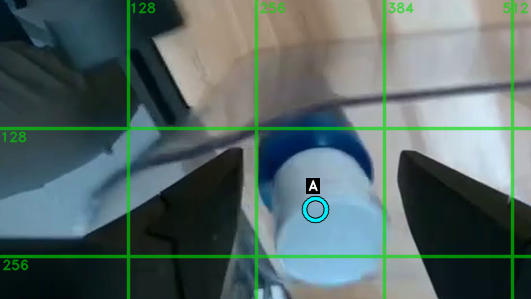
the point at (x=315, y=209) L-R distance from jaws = left by 0.2 inches
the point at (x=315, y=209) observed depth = 3.1 inches
